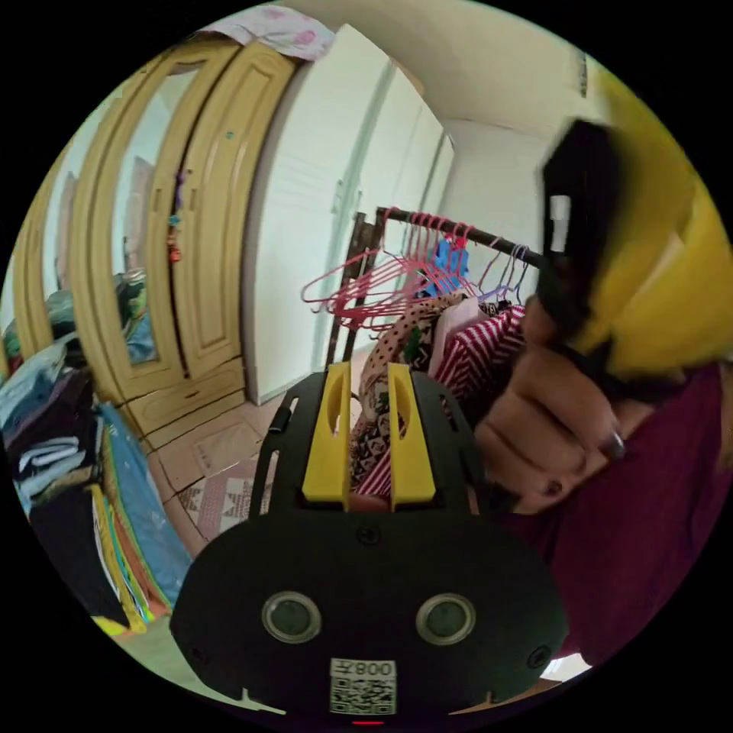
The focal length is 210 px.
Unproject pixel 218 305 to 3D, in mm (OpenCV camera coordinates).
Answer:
(-1075, -486, 1263)

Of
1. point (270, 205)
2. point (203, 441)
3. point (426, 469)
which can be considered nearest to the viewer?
point (426, 469)

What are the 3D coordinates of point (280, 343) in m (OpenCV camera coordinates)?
(-0.799, -0.278, 1.819)

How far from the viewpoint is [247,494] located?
1.341m

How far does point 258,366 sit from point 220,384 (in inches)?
15.02

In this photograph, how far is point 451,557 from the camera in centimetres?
4.1

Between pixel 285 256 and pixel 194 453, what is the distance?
174.8 cm

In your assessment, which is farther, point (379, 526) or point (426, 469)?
point (426, 469)

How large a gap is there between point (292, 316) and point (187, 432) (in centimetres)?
142.1

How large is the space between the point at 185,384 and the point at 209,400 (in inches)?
12.77

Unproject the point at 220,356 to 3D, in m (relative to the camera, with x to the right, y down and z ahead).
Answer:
(-1.190, -0.138, 1.467)

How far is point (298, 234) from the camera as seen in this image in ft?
4.580

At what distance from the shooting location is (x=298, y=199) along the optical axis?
1219 mm

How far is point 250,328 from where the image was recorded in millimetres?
1524

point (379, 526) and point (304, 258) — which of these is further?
point (304, 258)

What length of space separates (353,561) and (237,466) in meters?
1.932

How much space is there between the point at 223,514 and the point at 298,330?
1681mm

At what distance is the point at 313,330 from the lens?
83.96 inches

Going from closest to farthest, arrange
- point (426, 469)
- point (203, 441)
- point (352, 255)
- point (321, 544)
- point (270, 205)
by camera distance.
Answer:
point (321, 544) < point (426, 469) < point (352, 255) < point (270, 205) < point (203, 441)

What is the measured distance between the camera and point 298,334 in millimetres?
1976

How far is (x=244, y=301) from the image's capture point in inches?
56.50

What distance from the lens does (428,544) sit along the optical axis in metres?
0.045

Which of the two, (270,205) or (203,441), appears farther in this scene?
(203,441)
